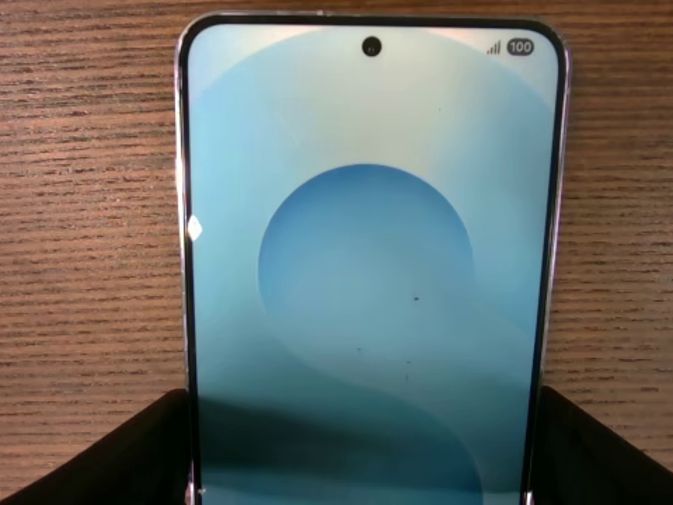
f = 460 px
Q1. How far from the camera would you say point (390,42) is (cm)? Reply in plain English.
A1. The camera is separated from point (390,42) by 8.0 cm.

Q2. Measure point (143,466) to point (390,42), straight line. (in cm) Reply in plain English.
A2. The Euclidean distance from point (143,466) to point (390,42) measures 8.2 cm.

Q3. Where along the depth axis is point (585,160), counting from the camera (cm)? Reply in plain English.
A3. Looking through the camera, point (585,160) is about 9.0 cm away.

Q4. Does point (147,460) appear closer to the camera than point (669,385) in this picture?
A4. yes

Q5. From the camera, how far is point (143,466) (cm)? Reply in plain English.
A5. The camera's distance to point (143,466) comes out to 7.3 cm.

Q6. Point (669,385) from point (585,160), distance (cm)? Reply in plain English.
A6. The direct distance between point (669,385) and point (585,160) works out to 5.4 cm.

